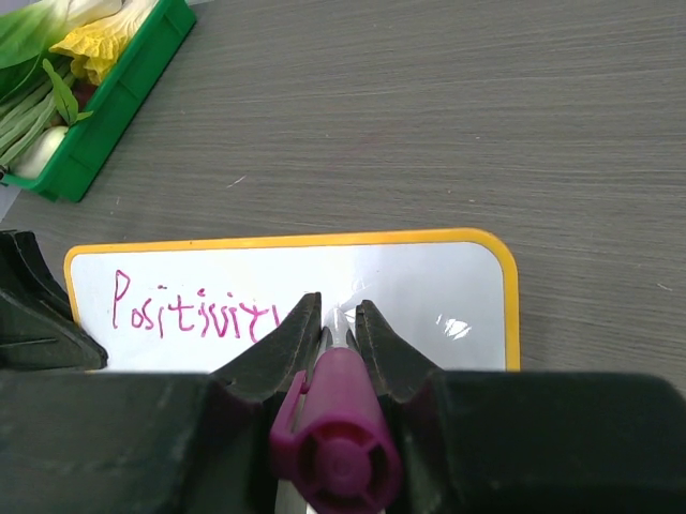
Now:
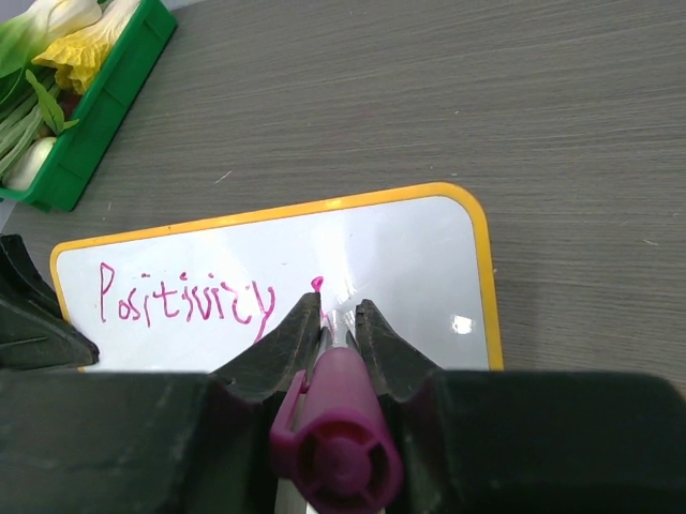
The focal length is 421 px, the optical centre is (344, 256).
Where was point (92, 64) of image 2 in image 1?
[110, 56]
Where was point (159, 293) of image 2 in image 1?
[174, 306]
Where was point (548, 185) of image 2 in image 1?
[565, 220]
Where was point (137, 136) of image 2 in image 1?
[150, 131]
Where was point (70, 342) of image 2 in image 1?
[79, 345]
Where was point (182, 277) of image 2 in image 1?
[200, 293]
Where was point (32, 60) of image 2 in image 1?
[50, 48]
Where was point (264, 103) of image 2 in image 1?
[281, 109]
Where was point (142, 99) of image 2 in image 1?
[156, 93]
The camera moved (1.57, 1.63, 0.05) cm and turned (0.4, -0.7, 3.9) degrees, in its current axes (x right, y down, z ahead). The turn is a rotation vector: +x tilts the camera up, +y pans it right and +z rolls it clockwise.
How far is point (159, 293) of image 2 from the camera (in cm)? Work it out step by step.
Match in image 1: (174, 306)
Lens distortion: small
Corrected for the turn = (174, 306) rotated by (-0.4, 0.7, -3.9) degrees = (184, 320)
Shift in y = 320 - 293 = 27 px
Pixels from centre = 320 - 256 = 64 px
Depth = (focal length * move down - pixels from centre * move ahead) / shift = (421 * 1.63 - 64 * 0.05) / 27 = (686.23 - 3.2) / 27 = 683.03 / 27 = 25.3 cm
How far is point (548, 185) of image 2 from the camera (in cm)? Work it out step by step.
Match in image 1: (565, 220)
Lens distortion: small
Corrected for the turn = (565, 220) rotated by (-0.4, 0.7, -3.9) degrees = (569, 208)
Shift in y = 208 - 185 = 23 px
Pixels from centre = 208 - 256 = -48 px
Depth = (focal length * move down - pixels from centre * move ahead) / shift = (421 * 1.63 - (-48) * 0.05) / 23 = (686.23 - (-2.4)) / 23 = 688.63 / 23 = 29.9 cm
